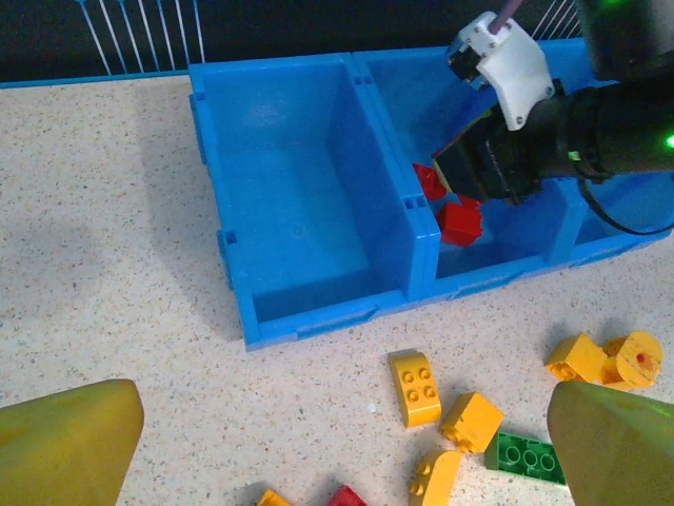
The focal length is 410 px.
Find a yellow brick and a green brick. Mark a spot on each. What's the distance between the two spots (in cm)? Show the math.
Yellow brick: at (471, 424), depth: about 34.5 cm
Green brick: at (520, 455), depth: about 35.2 cm
Difference across the image: about 5.5 cm
Depth difference = 35.2 - 34.5 = 0.7 cm
Straight-line distance = sqrt(difference across the image^2 + depth difference^2) = sqrt(5.5^2 + 0.7^2) = 5.5 cm
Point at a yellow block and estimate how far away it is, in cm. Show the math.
Position in the image: (411, 369)
Edge pixels: (408, 354), (424, 423)
Apparent size = sqrt((424 - 408)^2 + (423 - 354)^2) = 71 px
Real size: about 6.0 cm
Distance = focal length * real size / apparent size = 410 * 6.0 / 71 = 34.6 cm
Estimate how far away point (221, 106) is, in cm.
39.1
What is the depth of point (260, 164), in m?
0.451
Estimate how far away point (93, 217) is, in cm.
39.8
